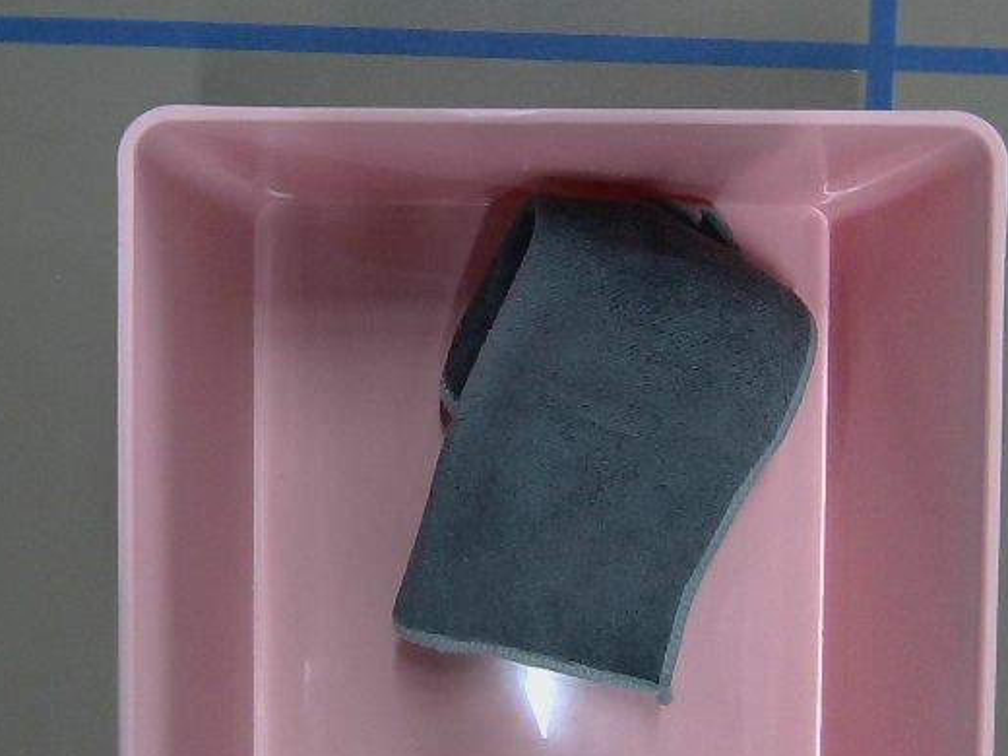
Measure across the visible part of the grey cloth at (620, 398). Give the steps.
Physical size ≈ 17.1 cm
Opposite edges: (559, 668), (665, 205)
Apparent size = √((665 - 559)² + (668 - 205)²) = 475 px
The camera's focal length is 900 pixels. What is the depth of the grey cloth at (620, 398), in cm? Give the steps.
Distance from the camera = focal length × physical size / apparent size = 900 × 17.1 / 475 = 32.4 cm
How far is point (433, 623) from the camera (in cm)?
31.5
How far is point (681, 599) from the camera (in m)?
0.326
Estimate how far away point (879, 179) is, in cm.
30.2
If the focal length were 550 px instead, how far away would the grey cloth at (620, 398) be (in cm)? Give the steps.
Distance from the camera = focal length × physical size / apparent size = 550 × 17.1 / 475 = 19.8 cm
